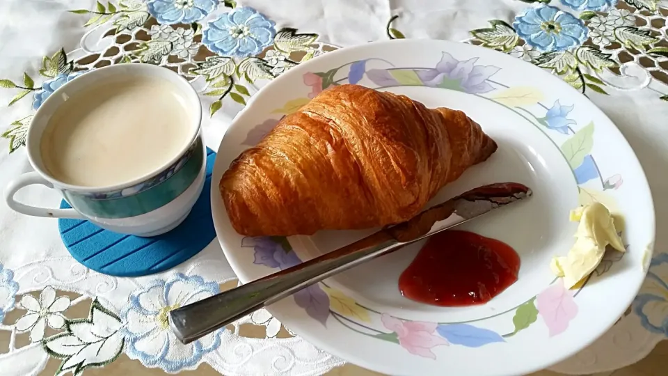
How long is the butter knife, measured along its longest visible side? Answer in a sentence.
The overall length of the butter knife works out to 18.5cm.

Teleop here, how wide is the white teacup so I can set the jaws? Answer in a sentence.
Measured across, the white teacup comes to 8.5cm.

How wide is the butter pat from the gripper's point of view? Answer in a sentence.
The butter pat is roughly 2.4cm across.

